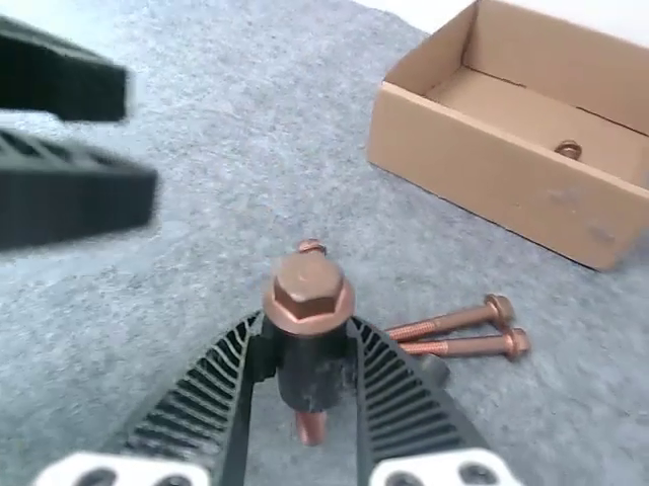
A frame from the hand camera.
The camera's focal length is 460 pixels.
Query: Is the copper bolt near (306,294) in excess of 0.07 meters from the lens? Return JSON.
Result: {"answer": true}
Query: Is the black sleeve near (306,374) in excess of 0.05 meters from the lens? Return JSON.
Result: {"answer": true}
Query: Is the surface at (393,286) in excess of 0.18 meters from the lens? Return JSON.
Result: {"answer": true}
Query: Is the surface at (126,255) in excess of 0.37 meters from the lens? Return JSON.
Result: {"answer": false}
